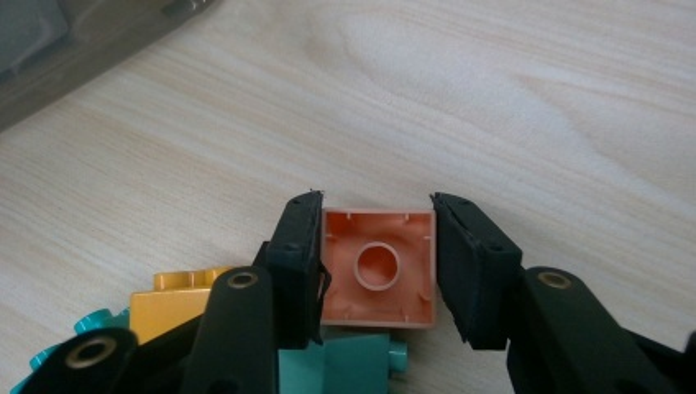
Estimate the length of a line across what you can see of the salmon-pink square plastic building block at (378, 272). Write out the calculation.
Real size ≈ 2.9 cm
Edge pixels: (378, 210), (378, 325)
Size in pixels = 325 − 210 = 115 px
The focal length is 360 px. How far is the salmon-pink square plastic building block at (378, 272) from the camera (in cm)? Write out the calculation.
Depth = focal length × real size ÷ size in pixels = 360 × 2.9 ÷ 115 = 9.1 cm
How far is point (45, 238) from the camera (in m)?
0.137
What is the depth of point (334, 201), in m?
0.127
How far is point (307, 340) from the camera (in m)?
0.076
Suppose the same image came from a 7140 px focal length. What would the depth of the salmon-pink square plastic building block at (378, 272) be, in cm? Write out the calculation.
Depth = focal length × real size ÷ size in pixels = 7140 × 2.9 ÷ 115 = 180.1 cm
